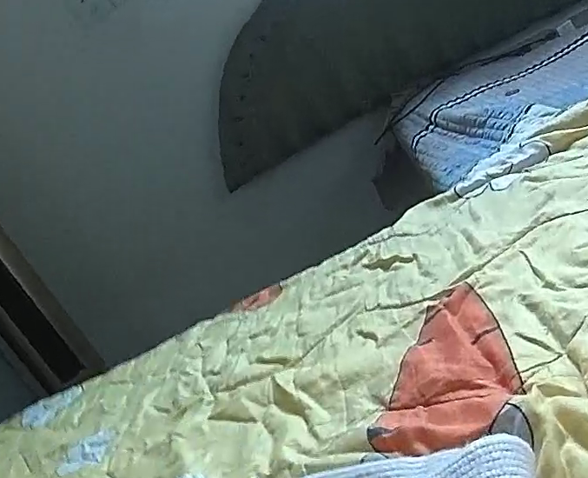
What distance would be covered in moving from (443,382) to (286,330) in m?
0.229

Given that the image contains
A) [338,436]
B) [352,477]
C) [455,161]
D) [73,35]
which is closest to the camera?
[352,477]

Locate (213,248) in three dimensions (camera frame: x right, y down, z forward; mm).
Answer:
(-189, 21, 1516)

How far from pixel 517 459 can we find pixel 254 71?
124.5 cm

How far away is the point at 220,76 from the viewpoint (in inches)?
55.87

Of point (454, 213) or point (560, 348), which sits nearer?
point (560, 348)

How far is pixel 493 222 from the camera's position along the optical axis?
1.792 ft

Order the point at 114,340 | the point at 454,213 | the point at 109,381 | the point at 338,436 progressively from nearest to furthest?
the point at 338,436, the point at 454,213, the point at 109,381, the point at 114,340

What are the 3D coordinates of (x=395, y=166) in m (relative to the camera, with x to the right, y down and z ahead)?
(0.197, -0.142, 1.232)

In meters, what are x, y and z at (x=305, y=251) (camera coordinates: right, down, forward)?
(0.026, 0.028, 1.505)

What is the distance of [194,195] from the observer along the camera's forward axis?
148.6cm

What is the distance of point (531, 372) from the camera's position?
33.5cm

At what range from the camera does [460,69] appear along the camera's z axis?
125.9 centimetres

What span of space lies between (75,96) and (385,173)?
2.368 feet

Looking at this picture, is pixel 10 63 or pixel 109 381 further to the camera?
pixel 10 63

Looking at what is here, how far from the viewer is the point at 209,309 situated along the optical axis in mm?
1553

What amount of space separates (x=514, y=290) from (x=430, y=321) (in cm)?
6.5

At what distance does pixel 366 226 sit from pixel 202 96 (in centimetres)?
46.7

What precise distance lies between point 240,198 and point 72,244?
42.8 cm

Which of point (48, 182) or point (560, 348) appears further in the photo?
point (48, 182)

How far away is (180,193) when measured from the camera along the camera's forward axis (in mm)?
1485

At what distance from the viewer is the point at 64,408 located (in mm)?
714

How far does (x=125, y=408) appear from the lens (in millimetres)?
615
